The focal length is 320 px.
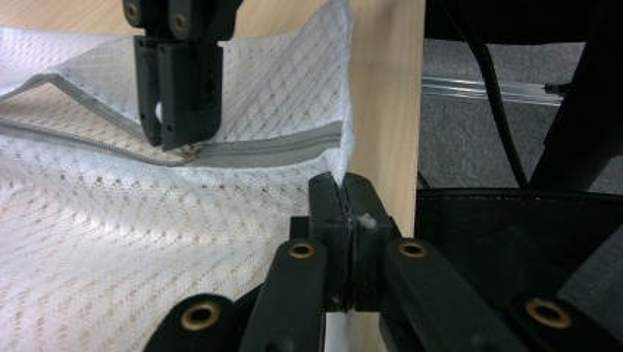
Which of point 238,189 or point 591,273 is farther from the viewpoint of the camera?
point 591,273

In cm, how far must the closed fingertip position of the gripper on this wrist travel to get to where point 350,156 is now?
1.7

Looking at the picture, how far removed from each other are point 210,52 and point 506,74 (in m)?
1.10

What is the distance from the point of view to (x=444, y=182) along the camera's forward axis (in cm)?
77.0

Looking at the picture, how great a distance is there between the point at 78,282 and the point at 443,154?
2.710ft

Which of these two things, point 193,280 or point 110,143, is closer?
point 193,280

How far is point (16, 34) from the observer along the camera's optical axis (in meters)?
0.20

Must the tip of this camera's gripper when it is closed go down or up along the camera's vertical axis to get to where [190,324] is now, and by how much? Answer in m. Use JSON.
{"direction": "down", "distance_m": 0.018}

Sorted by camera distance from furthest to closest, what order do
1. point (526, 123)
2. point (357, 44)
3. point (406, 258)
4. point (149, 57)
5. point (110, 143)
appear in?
1. point (526, 123)
2. point (357, 44)
3. point (110, 143)
4. point (149, 57)
5. point (406, 258)

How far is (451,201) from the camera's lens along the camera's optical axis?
25.3cm

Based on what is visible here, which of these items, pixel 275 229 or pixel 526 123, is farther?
pixel 526 123

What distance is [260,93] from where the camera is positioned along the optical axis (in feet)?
0.51

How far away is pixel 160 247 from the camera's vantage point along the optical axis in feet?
0.35

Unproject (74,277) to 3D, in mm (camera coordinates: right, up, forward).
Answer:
(-83, -36, 111)

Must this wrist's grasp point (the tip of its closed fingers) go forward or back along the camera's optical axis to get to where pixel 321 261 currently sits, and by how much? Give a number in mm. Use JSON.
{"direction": "back", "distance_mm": 47}

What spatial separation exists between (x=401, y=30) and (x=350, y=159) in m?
0.11

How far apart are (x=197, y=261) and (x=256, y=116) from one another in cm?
7.6

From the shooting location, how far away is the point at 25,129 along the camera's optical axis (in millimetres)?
152

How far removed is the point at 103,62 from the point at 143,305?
0.460ft

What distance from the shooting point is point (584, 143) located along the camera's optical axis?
24.7 centimetres

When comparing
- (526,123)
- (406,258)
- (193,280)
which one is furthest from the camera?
(526,123)

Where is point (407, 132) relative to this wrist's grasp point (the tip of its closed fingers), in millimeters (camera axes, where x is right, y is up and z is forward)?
(33, 26, 29)

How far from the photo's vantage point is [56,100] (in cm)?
16.7

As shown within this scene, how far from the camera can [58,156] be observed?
5.45 inches

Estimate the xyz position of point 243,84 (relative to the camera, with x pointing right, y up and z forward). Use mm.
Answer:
(-34, 47, 163)

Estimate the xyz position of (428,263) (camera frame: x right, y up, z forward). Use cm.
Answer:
(2.4, -1.8, 6.4)

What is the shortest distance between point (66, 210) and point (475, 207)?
0.26m
